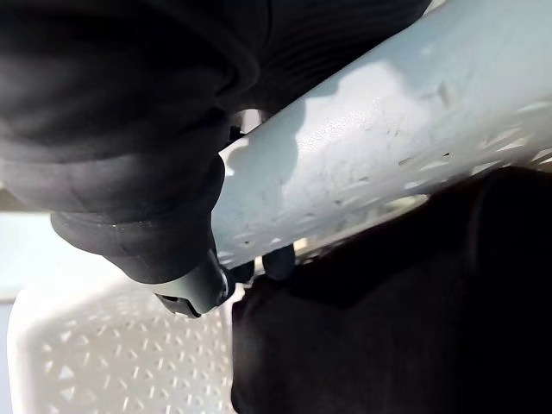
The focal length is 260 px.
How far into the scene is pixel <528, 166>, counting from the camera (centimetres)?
Estimated at 10 cm.
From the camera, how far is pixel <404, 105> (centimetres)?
About 7 cm from the camera.
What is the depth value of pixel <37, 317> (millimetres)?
Close to 138 mm.
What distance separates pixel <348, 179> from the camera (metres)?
Its depth is about 0.08 m.
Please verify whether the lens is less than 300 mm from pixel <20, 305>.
Yes
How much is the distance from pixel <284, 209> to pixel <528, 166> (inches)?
It's about 4 in.
